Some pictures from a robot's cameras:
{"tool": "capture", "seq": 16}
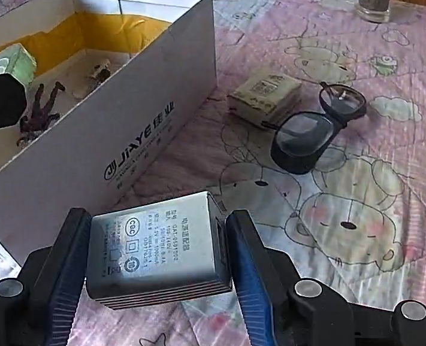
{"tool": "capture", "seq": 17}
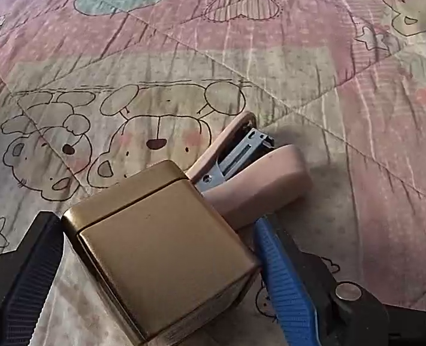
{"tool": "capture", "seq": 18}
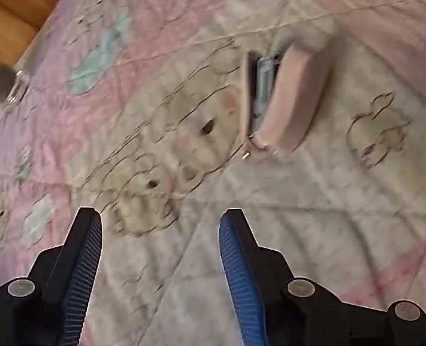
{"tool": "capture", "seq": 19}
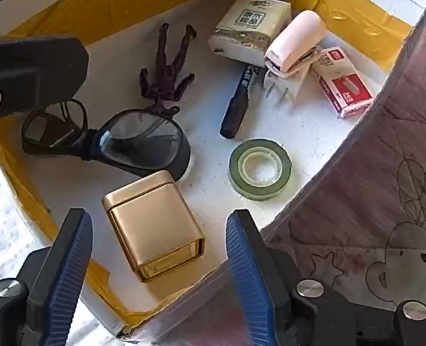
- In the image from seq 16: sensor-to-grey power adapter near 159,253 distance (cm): 10.6
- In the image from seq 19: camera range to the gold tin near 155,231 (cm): 21.4
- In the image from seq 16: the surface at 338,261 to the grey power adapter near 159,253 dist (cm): 21.9
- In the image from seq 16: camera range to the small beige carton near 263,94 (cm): 38.8
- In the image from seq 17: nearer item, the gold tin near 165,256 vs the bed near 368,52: gold tin
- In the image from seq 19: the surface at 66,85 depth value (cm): 9.4
